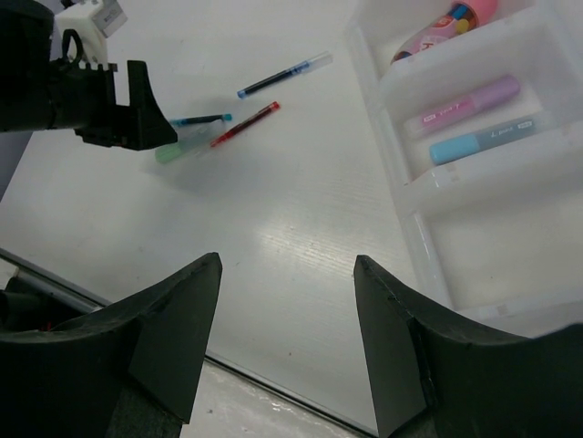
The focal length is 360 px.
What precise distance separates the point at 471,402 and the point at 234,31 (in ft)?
2.02

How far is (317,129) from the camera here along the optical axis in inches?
17.99

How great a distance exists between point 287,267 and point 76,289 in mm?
348

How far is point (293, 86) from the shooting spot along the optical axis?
1.606ft

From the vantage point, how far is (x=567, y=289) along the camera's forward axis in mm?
256

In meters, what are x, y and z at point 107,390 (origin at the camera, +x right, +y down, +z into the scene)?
(-0.035, 0.032, 0.065)

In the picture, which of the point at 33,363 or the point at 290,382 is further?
the point at 290,382

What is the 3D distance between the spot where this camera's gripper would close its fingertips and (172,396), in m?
0.07

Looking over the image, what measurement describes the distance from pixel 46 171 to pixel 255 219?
457mm

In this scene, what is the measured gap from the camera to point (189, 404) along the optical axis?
0.11m

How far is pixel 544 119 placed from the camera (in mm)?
350

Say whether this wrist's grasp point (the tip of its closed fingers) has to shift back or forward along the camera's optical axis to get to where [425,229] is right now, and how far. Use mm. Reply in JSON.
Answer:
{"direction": "forward", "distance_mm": 189}

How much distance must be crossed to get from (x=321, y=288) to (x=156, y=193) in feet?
0.96

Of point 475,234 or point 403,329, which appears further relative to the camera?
point 475,234

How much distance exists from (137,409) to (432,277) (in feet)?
0.96

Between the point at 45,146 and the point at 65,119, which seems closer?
the point at 65,119

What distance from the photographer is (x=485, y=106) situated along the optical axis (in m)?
0.37

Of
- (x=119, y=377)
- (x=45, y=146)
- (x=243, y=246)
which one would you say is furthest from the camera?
(x=45, y=146)

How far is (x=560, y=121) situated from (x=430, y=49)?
0.14m

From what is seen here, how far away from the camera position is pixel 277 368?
15.48 inches

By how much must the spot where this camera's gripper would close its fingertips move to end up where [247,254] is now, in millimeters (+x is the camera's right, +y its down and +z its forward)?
(-59, 28, 297)

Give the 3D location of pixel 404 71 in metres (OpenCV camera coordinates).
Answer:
(0.102, -0.141, 0.346)

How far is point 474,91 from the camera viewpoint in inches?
14.77

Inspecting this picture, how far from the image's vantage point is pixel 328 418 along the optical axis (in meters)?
0.36

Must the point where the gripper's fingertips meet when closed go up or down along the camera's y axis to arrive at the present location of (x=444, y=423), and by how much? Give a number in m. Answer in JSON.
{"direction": "down", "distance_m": 0.018}

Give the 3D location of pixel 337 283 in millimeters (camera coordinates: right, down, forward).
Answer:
(42, 74, 394)

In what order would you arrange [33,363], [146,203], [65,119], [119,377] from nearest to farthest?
1. [33,363]
2. [119,377]
3. [65,119]
4. [146,203]
